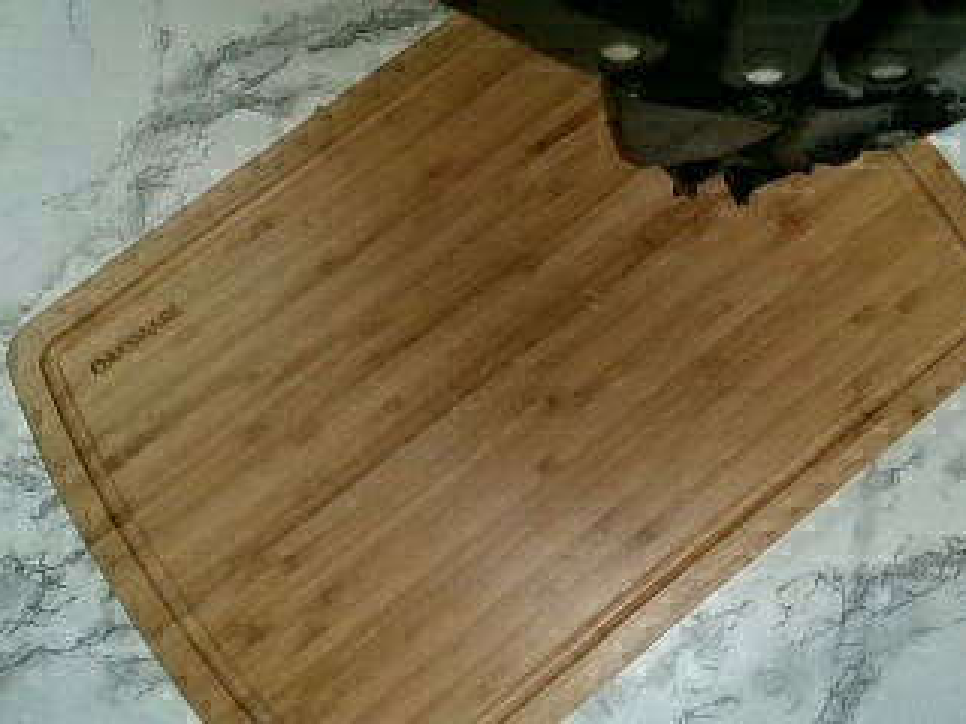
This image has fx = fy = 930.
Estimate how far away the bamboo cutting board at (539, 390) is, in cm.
43.9
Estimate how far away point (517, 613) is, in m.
0.403
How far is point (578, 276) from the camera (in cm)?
43.5
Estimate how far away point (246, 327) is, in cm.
43.7
